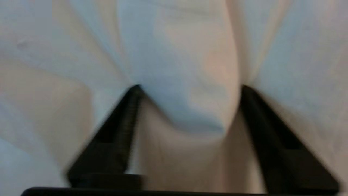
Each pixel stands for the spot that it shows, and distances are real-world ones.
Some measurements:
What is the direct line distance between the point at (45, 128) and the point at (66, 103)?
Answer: Estimated: 2.7 centimetres.
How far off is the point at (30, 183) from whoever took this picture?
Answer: That's 15.6 centimetres.
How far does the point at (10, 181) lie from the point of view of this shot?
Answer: About 15.9 centimetres from the camera.
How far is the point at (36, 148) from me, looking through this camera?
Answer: Approximately 14.9 centimetres.
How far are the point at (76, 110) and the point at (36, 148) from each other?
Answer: Close to 4.8 centimetres.
